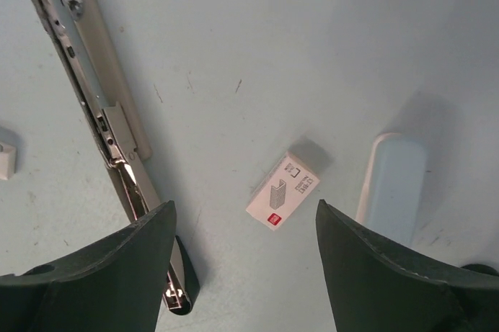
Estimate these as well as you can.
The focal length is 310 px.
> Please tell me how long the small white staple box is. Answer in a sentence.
In the real world, the longest dimension of the small white staple box is about 55 mm.
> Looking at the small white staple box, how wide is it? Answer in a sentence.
The small white staple box is roughly 32 mm across.
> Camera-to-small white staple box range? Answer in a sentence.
From the lens, the small white staple box is about 226 mm away.
